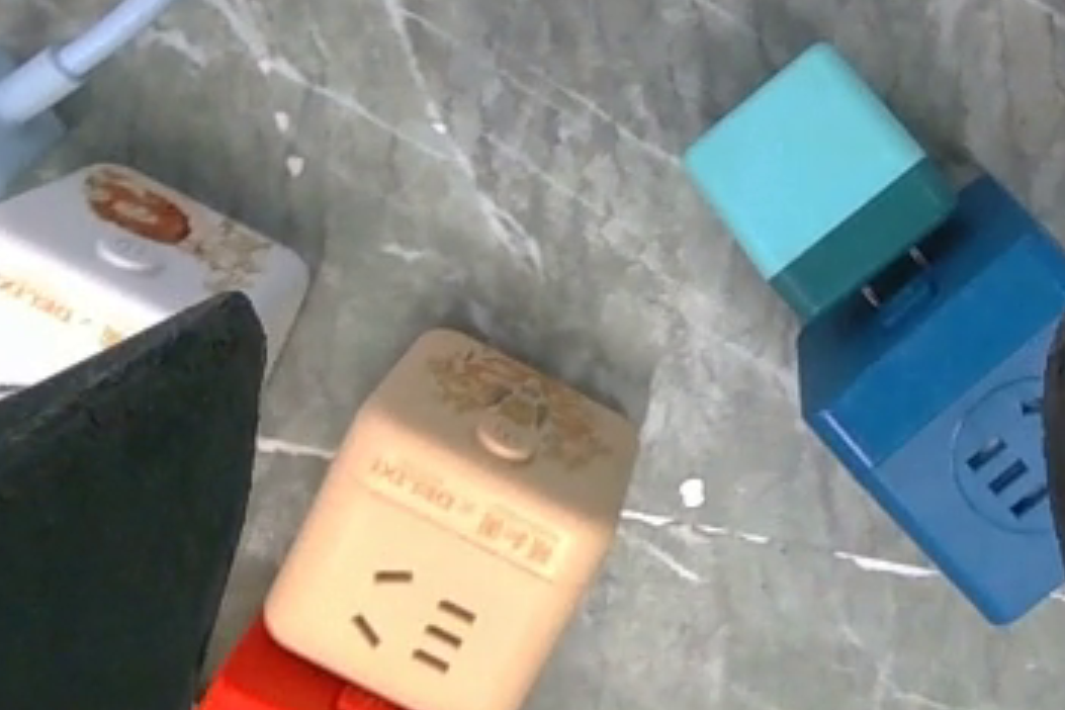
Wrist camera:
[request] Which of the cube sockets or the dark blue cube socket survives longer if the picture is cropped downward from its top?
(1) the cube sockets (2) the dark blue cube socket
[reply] (1)
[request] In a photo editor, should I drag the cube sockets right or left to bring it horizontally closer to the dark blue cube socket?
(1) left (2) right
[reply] (2)
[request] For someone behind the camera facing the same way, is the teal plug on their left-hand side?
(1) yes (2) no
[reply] (2)
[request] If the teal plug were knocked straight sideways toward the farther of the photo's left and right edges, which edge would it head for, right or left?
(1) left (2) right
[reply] (1)
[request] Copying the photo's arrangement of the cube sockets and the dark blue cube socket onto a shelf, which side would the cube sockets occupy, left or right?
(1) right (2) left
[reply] (2)
